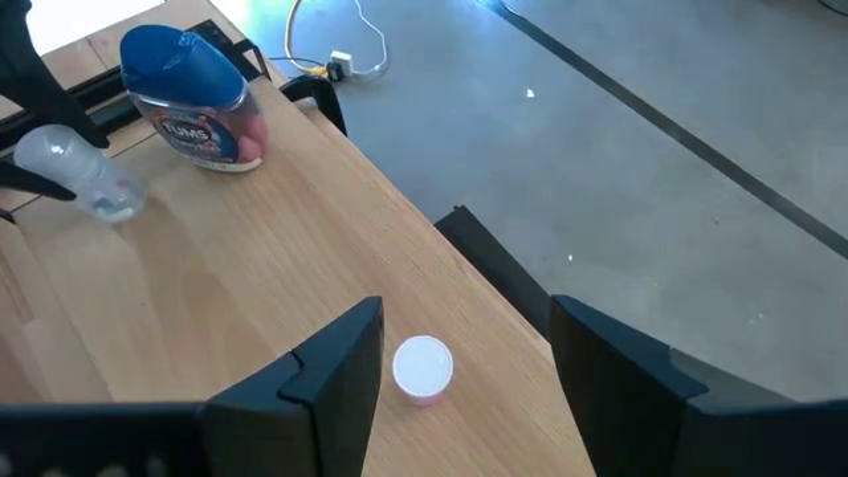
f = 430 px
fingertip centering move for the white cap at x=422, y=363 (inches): 0.6 left and 2.4 down
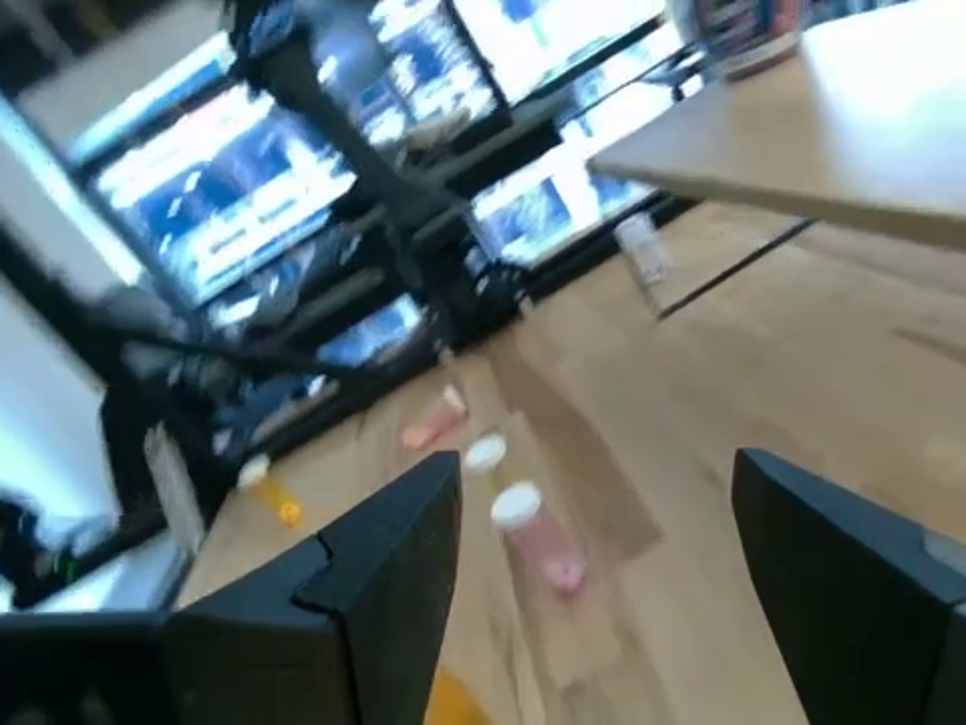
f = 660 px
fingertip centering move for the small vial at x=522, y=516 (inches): 0.9 left and 5.0 down
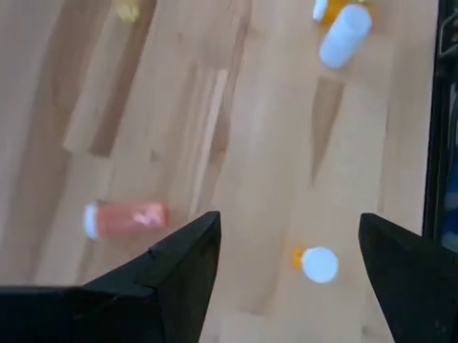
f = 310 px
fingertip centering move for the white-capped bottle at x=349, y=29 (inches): 2.5 right and 3.3 up
